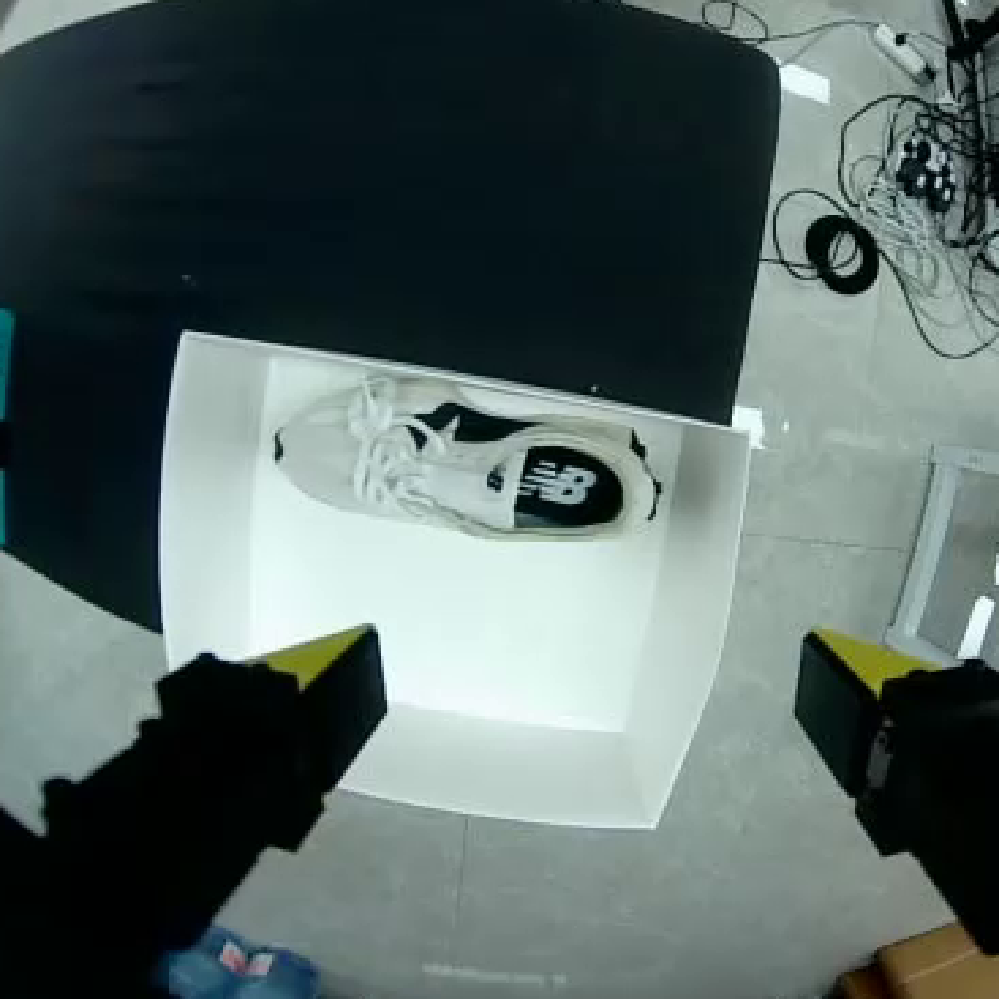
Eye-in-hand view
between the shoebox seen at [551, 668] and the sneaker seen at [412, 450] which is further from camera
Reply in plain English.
Between the shoebox seen at [551, 668] and the sneaker seen at [412, 450], the greater distance from the camera belongs to the shoebox.

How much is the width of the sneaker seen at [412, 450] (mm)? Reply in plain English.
The true width of the sneaker seen at [412, 450] is 86 millimetres.

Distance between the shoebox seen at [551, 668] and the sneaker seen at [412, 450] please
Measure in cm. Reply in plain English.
The shoebox seen at [551, 668] and the sneaker seen at [412, 450] sit about 23.7 centimetres from each other.

